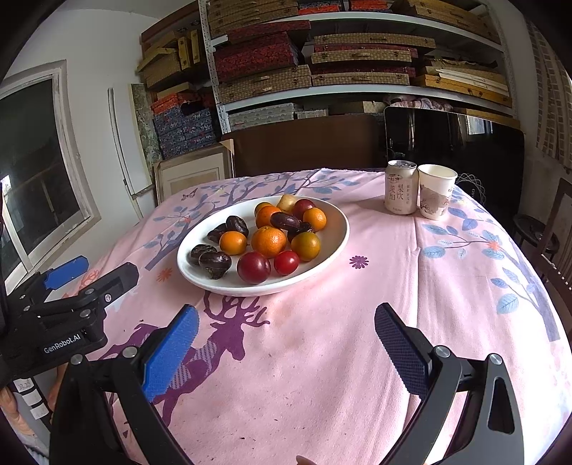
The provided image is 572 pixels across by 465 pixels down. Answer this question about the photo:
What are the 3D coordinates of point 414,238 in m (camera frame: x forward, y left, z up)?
(0.295, -0.193, 0.009)

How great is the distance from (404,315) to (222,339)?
0.626 feet

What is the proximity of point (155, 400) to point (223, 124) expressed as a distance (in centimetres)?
136.1

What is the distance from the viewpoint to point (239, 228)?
0.337 m

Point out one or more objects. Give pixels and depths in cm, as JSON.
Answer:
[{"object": "drink can", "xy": [401, 187], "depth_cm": 33.0}, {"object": "small red tomato", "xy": [286, 262], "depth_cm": 25.7}, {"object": "paper cup", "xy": [435, 190], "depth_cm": 29.1}, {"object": "white plate", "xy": [336, 229], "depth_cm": 31.2}, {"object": "tablecloth", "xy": [358, 358], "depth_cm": 17.0}]

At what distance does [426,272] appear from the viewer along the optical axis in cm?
23.3

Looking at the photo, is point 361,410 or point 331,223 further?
point 331,223

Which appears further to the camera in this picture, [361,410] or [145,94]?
[145,94]

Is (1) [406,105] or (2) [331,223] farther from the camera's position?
(1) [406,105]

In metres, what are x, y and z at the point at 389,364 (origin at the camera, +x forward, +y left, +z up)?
(0.156, -0.088, -0.104)

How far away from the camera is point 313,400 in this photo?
145 mm

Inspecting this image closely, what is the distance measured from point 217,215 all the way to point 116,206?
1.213 metres

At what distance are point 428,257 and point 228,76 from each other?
1227 mm

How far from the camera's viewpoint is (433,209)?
0.313 metres

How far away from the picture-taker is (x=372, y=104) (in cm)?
97.6

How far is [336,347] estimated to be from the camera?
0.185 metres

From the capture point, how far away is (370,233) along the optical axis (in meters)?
0.325

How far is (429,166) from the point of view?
321mm
